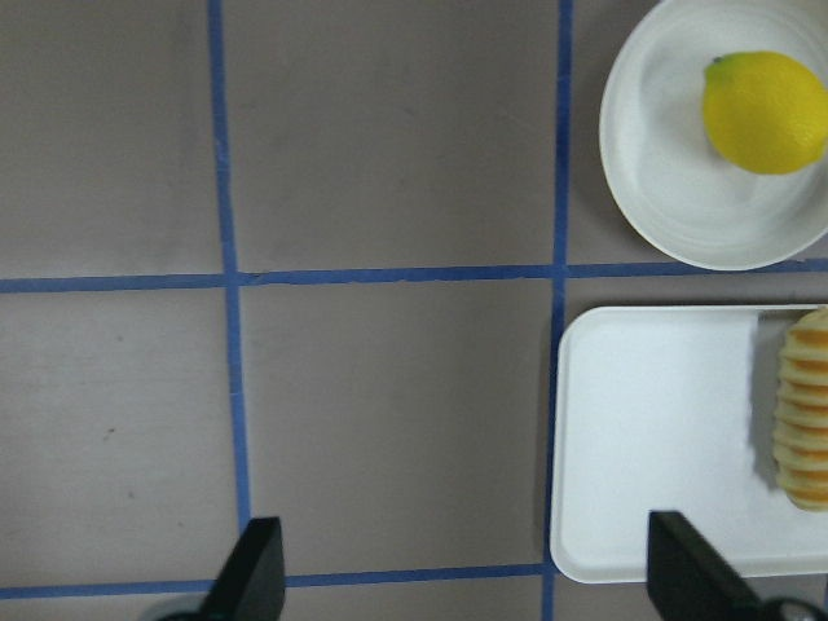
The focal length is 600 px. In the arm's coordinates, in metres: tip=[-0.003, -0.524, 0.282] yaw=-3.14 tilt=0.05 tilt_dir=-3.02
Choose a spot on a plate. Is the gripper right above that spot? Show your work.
Plate: pixel (714, 214)
Where the gripper would land: (415, 347)
Offset right in the image ≈ 0.222 m
Offset up in the image ≈ 0.095 m
Image right, in the arm's axes = (cos(yaw), sin(yaw)) = (cos(-3.14), sin(-3.14)) = (-1.000, -0.002)
Image up, in the arm's axes = (-sin(yaw), cos(yaw)) = (0.002, -1.000)
Move = offset right × image right + offset up × image up = 0.222 × (-1.000, -0.002) + 0.095 × (0.002, -1.000) = (-0.222, -0.095) m
Goal = tip + move = (-0.003, -0.524) + (-0.222, -0.095) = (-0.225, -0.619) m
Length of the move = √((-0.222)² + (-0.095)²) = 0.241 m
Lined up (within 0.02 m)? 0.241 ≥ 0.02, so no
